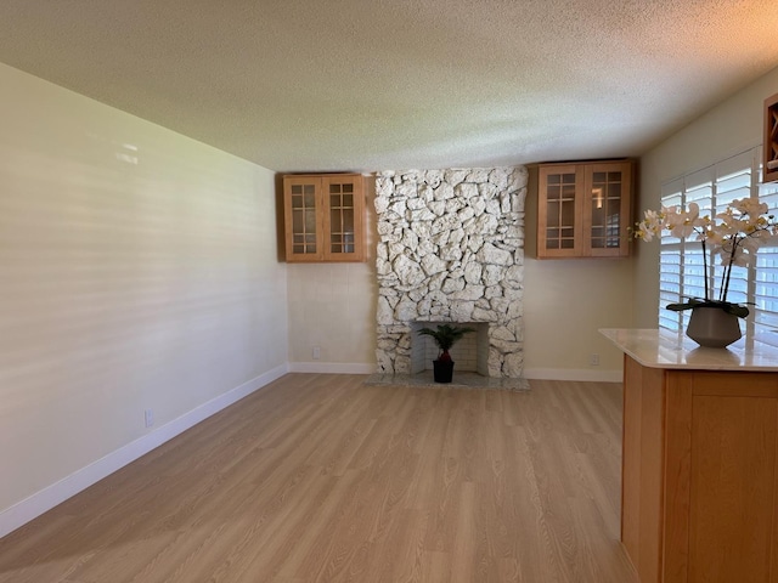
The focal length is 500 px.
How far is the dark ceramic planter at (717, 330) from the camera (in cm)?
206.4
